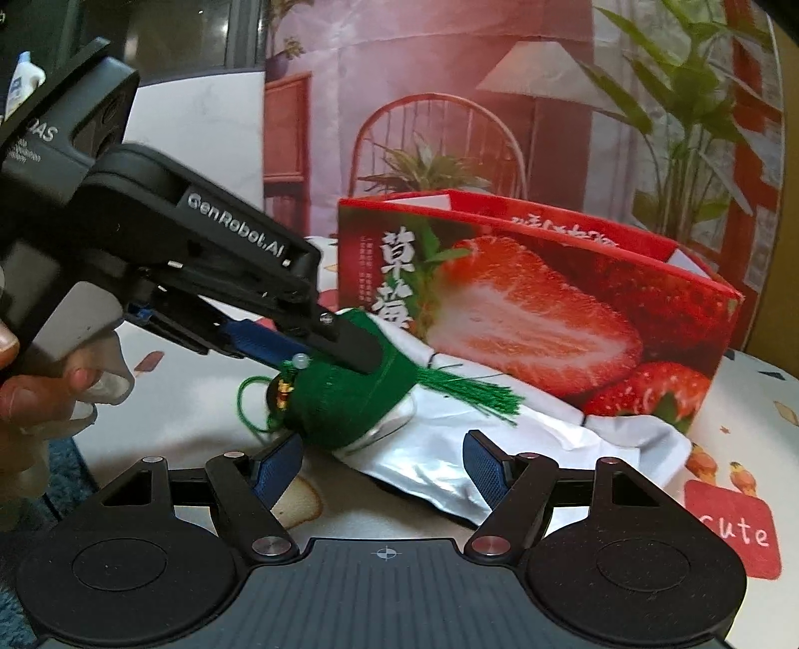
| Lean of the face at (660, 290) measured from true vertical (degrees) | 0 |
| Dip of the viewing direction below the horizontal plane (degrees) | 25 |
